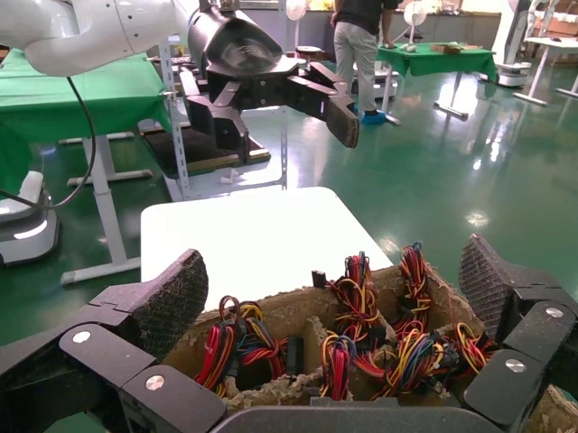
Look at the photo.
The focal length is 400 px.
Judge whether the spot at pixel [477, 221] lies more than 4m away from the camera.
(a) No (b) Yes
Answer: (a) No
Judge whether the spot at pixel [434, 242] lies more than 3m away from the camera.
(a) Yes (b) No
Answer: (b) No
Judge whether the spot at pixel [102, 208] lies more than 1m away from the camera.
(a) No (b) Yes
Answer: (b) Yes
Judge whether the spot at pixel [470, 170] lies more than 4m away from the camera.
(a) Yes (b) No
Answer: (b) No
